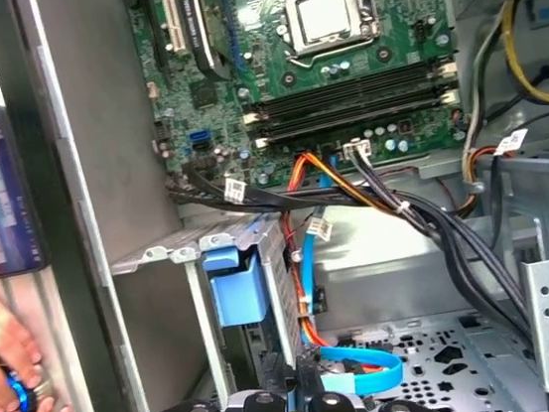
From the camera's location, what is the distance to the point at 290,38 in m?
0.308

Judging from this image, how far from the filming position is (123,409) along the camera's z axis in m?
0.197

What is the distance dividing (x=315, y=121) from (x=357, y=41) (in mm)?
68

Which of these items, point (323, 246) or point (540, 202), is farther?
point (323, 246)

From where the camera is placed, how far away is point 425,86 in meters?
0.297

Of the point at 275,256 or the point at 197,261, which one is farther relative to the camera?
the point at 275,256

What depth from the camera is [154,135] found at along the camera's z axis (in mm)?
330

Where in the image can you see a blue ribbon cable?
[381,380]

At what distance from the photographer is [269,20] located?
12.24 inches

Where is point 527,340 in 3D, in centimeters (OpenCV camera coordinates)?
(13.1, 7.0, 20.4)

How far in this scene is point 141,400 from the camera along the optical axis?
202mm

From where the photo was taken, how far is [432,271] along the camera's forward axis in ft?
1.106

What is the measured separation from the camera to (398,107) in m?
0.299

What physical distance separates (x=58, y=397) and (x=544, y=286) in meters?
0.459

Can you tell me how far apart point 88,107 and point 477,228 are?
0.269 meters

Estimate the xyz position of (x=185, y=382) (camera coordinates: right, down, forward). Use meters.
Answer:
(-0.066, 0.131, 0.288)

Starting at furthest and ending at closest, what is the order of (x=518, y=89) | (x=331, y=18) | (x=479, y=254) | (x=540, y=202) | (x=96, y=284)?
(x=331, y=18) > (x=518, y=89) > (x=479, y=254) > (x=540, y=202) > (x=96, y=284)

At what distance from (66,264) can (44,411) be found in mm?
301
